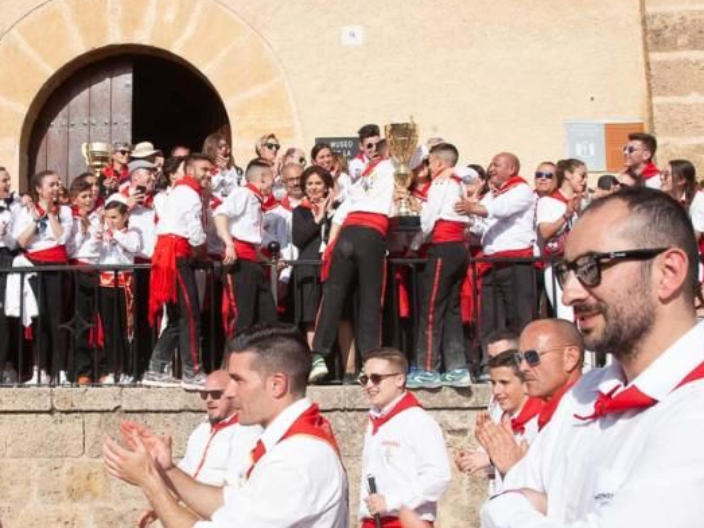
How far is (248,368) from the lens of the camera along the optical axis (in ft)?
12.4

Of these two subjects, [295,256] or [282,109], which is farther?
[282,109]

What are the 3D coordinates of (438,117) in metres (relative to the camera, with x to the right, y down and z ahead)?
(0.84, -1.45, 10.33)

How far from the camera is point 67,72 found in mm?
10458

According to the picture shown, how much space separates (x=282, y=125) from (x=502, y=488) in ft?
25.9

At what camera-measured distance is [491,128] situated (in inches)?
407

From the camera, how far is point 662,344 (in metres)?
2.27

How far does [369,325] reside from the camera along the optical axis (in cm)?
712

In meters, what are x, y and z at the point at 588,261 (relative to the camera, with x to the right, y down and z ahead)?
(0.53, 0.00, 2.35)

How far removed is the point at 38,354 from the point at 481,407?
3.19 meters

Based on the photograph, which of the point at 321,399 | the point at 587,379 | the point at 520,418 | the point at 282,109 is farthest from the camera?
the point at 282,109

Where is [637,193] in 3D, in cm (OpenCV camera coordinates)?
(65, -16, 242)

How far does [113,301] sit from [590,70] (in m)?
5.51

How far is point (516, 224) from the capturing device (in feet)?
25.0

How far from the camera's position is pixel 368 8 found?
34.3 feet

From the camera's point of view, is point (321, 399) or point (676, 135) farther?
point (676, 135)

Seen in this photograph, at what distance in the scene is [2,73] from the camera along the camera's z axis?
33.5ft

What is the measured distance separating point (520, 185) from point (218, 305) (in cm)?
242

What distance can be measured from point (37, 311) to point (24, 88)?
3.71 meters

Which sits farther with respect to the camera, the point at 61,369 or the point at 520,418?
the point at 61,369

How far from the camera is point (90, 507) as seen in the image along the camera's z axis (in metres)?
6.87

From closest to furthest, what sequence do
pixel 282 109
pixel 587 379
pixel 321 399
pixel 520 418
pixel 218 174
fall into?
pixel 587 379 → pixel 520 418 → pixel 321 399 → pixel 218 174 → pixel 282 109

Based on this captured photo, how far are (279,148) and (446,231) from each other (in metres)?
2.88
